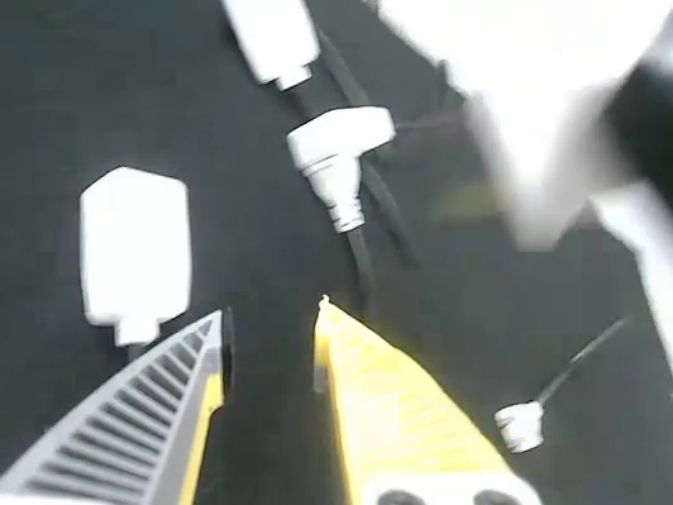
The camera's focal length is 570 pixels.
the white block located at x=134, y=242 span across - 0.036 meters.
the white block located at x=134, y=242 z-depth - 0.185 meters.
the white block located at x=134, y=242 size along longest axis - 0.057 meters.
